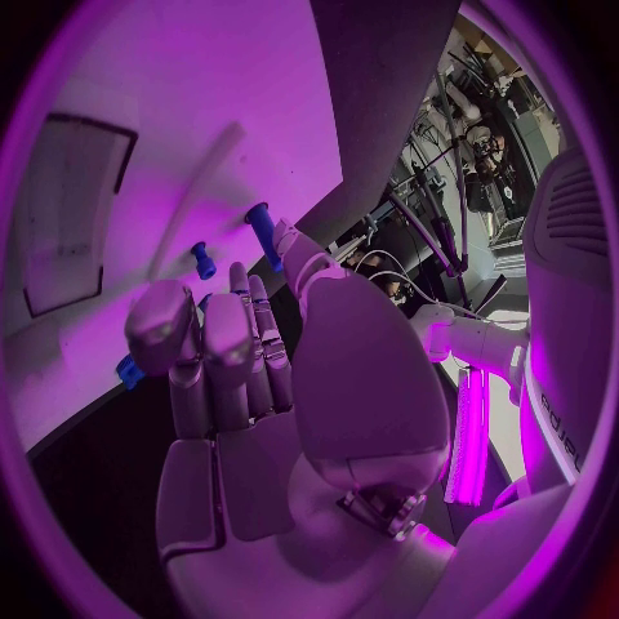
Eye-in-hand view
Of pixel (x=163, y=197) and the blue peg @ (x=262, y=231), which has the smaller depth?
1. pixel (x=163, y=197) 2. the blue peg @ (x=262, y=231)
1
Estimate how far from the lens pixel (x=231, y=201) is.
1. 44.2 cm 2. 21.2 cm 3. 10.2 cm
3
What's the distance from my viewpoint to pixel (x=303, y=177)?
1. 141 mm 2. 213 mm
1
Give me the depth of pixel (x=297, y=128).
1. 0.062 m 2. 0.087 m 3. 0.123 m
2
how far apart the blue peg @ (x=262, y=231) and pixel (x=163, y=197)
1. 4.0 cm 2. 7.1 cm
2
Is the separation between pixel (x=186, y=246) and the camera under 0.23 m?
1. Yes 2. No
1
